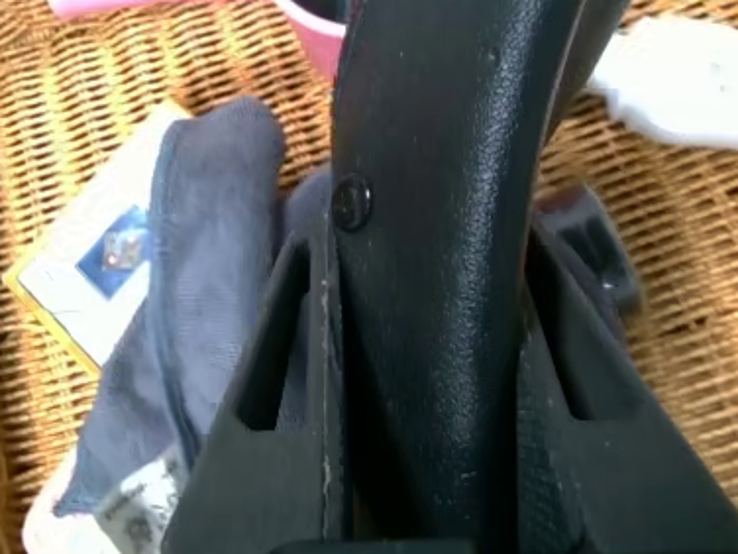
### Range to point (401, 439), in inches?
The z-distance from the camera to point (401, 439) is 3.6 inches.

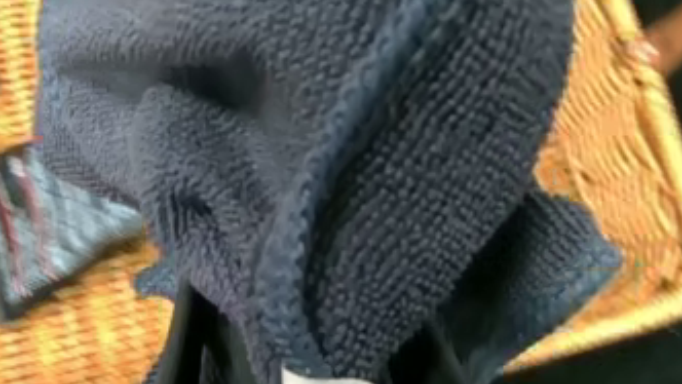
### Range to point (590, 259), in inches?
The z-distance from the camera to point (590, 259) is 4.2 inches.

